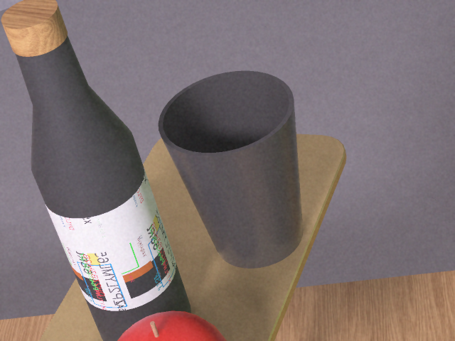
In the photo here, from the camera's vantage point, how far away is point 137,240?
65.0cm

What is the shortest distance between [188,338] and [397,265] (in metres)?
1.528

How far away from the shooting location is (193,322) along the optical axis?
625mm

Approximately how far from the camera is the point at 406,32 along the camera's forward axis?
268.1cm

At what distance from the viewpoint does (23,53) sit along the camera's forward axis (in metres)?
0.580

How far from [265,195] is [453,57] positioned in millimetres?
1951

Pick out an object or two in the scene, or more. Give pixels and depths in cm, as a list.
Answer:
- cup (244, 178): 67.7 cm

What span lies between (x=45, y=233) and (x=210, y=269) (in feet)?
5.548

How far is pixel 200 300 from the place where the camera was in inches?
28.54

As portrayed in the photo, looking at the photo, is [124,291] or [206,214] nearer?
[124,291]

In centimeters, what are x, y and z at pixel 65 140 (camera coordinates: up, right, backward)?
(1.6, -8.7, -60.6)

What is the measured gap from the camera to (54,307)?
221.3cm

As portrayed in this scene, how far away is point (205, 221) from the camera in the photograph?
72.5 centimetres

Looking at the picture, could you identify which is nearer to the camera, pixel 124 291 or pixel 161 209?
pixel 124 291

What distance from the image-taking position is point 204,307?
720 millimetres

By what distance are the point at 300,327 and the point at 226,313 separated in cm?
39.0

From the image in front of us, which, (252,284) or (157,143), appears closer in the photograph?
(252,284)

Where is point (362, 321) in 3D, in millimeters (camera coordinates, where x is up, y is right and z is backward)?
(-143, 128, -1078)
